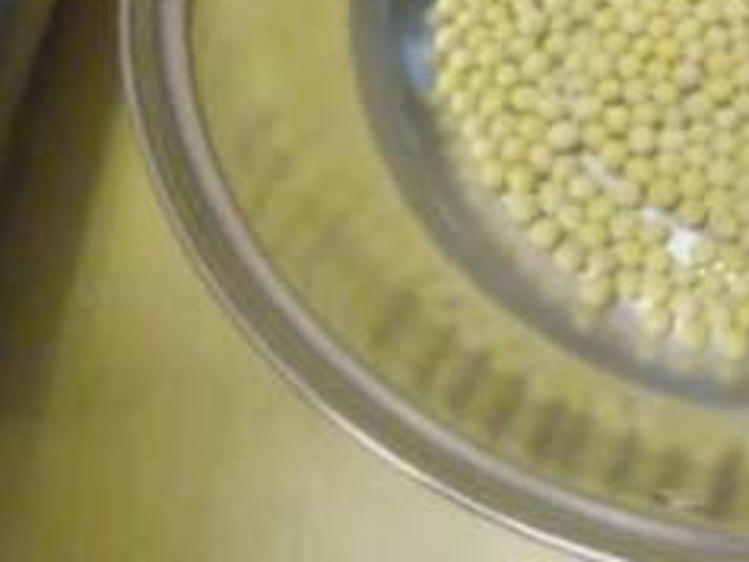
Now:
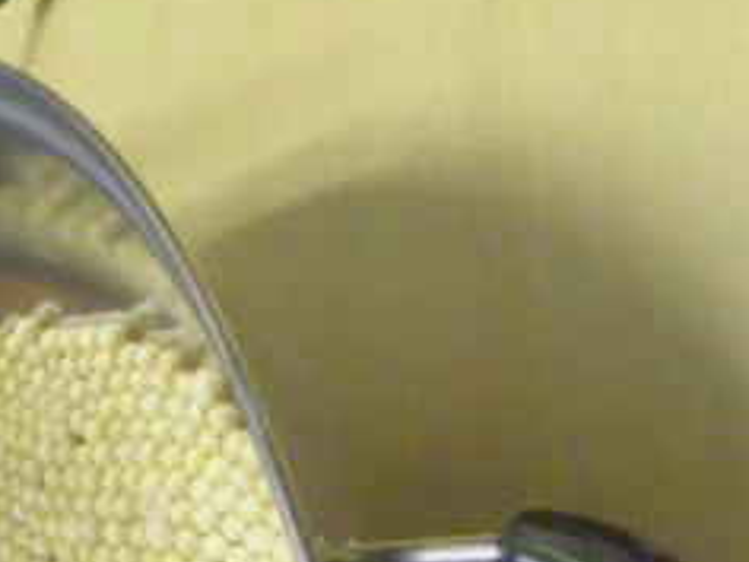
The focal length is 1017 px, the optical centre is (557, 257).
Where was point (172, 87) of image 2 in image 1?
out of view
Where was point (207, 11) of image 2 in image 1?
out of view
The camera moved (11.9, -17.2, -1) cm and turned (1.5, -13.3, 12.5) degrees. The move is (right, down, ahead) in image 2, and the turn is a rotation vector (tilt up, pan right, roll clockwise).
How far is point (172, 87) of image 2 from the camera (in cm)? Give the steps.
In image 1: out of view, so can't triangulate
Depth by eye: about 35.1 cm
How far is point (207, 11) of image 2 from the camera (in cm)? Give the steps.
In image 1: out of view, so can't triangulate
Depth by eye: about 35.7 cm
